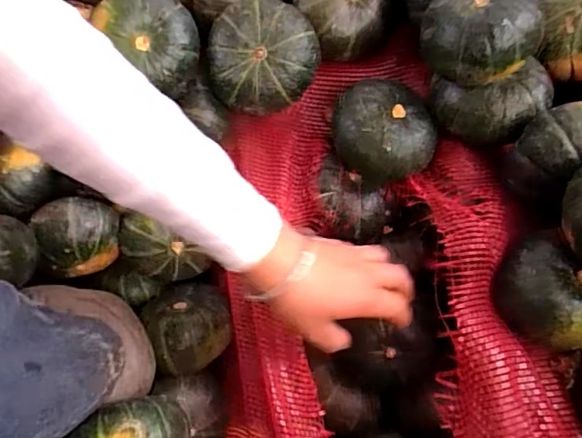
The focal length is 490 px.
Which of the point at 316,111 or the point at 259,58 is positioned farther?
the point at 316,111

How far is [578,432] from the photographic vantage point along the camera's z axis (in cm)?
39.3

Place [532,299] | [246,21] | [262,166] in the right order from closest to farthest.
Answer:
[532,299] → [246,21] → [262,166]

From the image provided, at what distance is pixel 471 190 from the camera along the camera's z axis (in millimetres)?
430

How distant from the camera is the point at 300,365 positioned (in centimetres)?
43.0

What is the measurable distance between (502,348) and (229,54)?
0.331m

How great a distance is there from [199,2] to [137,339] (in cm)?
31.9

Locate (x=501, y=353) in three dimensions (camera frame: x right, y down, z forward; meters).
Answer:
(0.161, 0.102, 0.377)

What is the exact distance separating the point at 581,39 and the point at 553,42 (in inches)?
0.83

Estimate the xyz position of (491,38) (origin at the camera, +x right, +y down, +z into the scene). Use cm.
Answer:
(14.7, -13.1, 36.1)

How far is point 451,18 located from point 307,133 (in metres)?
0.169

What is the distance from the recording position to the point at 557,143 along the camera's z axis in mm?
377

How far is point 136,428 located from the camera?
14.59 inches

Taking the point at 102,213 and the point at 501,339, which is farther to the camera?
the point at 102,213

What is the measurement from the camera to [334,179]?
46.9 centimetres

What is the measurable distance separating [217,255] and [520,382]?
24.8 centimetres

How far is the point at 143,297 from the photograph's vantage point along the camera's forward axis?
49.6 cm

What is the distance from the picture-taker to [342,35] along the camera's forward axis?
1.528 ft

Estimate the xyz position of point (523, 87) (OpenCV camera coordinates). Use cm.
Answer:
(19.2, -10.8, 40.8)

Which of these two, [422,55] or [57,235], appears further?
[57,235]

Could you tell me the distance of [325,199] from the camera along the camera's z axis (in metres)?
0.469

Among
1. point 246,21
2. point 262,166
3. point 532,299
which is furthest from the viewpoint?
point 262,166

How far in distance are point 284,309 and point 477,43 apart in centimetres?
24.1
